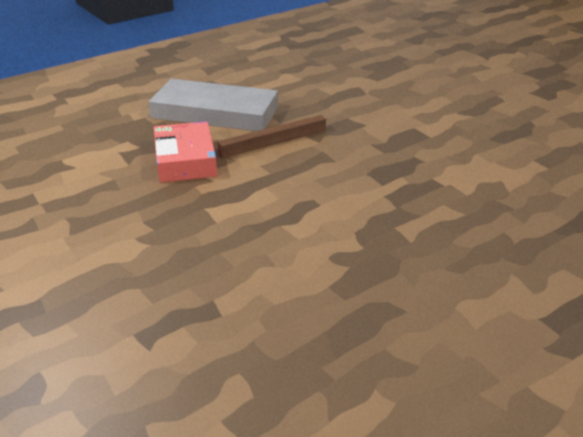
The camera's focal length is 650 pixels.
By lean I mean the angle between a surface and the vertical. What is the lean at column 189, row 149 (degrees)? 90
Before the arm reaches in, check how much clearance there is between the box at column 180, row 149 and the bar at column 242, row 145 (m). 0.008
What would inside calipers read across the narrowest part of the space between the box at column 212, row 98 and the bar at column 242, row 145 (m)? 0.024
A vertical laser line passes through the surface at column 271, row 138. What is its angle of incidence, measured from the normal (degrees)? 89
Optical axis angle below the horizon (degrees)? 36
